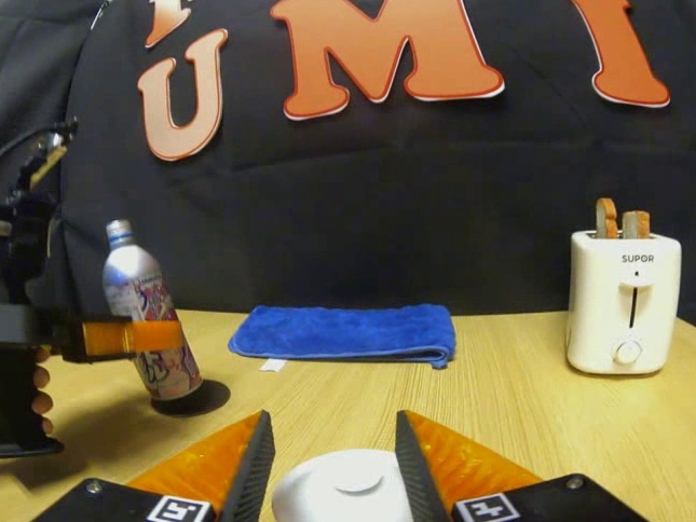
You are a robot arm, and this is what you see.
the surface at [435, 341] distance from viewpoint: 42.7 centimetres.
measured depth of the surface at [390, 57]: 48.4 centimetres.
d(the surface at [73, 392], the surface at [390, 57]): 75.0 centimetres.
